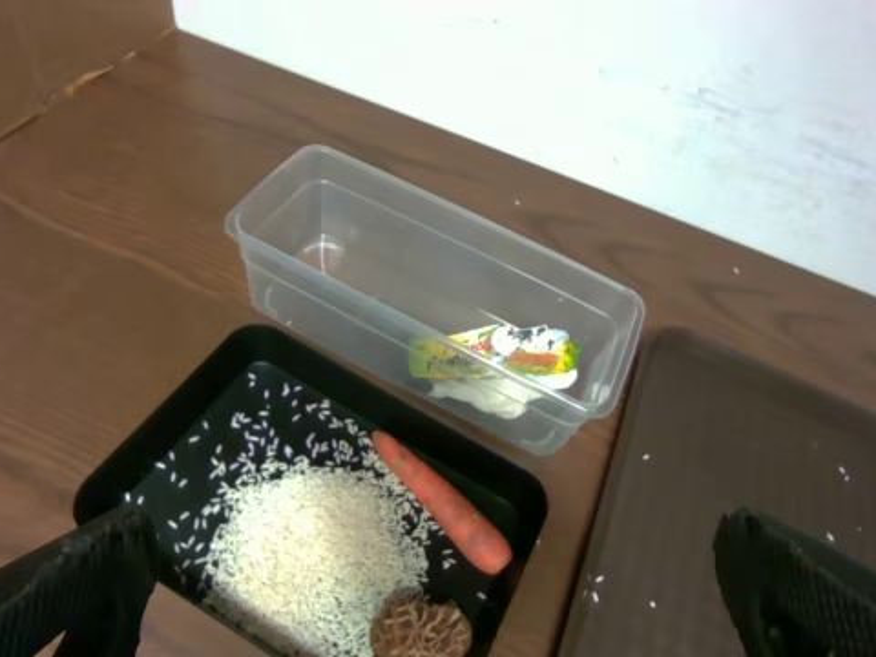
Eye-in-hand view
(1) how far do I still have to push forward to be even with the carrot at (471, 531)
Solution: ~23.5cm.
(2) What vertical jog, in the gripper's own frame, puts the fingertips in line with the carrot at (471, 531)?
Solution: 23.4cm down.
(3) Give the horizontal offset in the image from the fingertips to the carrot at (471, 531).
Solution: 2.0cm to the right.
